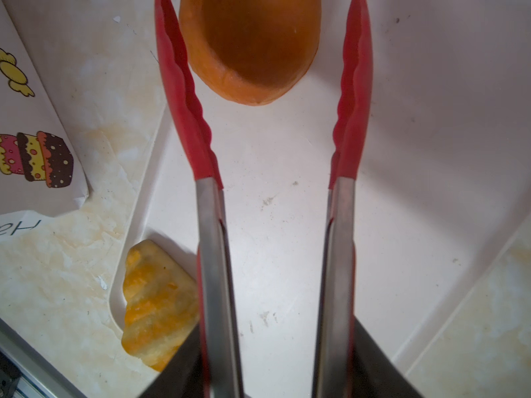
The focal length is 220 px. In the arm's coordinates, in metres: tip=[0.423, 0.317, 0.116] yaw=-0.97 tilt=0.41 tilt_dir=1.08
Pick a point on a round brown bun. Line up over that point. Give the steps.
Round brown bun: at (251, 40)
Where the gripper would land: (298, 246)
Gap right in the picture ~ -0.026 m
Gap up in the picture ~ 0.134 m
Picture right, in the arm's axes = (cos(yaw), sin(yaw)) = (cos(-0.97), sin(-0.97)) = (0.565, -0.825)
Picture up, in the arm's axes = (-sin(yaw), cos(yaw)) = (0.825, 0.565)
Move = gap right * picture right + gap up * picture up = -0.026 * (0.565, -0.825) + 0.134 * (0.825, 0.565) = (0.096, 0.097) m
New position = tip + move = (0.423, 0.317) + (0.096, 0.097) = (0.519, 0.414) m
Distance to move = sqrt(0.096**2 + 0.097**2) = 0.136 m
Lined up to begin with (within 0.02 m)? 0.136 >= 0.02, so no
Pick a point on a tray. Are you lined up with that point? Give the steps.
Tray: at (479, 127)
Where the gripper would land: (298, 246)
Gap right in the picture ~ 0.124 m
Gap up in the picture ~ 0.089 m
Picture right, in the arm's axes = (cos(yaw), sin(yaw)) = (cos(-0.97), sin(-0.97)) = (0.565, -0.825)
Picture up, in the arm's axes = (-sin(yaw), cos(yaw)) = (0.825, 0.565)
Move = gap right * picture right + gap up * picture up = 0.124 * (0.565, -0.825) + 0.089 * (0.825, 0.565) = (0.143, -0.052) m
New position = tip + move = (0.423, 0.317) + (0.143, -0.052) = (0.566, 0.265) m
Distance to move = sqrt(0.143**2 + (-0.052)**2) = 0.152 m
Lined up (within 0.02 m)? 0.152 >= 0.02, so no
